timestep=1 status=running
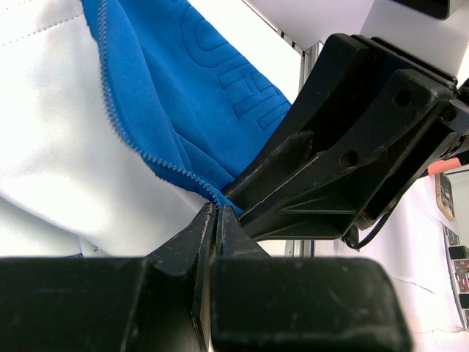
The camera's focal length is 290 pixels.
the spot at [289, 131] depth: 16 centimetres
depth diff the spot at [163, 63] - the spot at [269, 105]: -7 centimetres
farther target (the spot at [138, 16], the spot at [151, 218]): The spot at [138, 16]
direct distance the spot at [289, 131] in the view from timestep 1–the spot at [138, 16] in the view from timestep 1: 22 centimetres
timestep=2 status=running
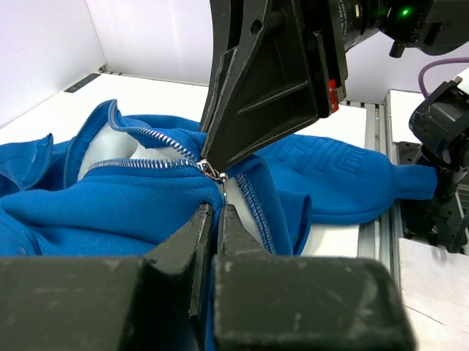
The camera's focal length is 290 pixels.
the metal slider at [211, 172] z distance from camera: 15 centimetres
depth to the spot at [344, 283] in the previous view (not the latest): 3 centimetres
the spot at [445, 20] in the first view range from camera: 14 centimetres
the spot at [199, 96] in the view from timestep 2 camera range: 66 centimetres
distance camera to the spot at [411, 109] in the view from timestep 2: 57 centimetres
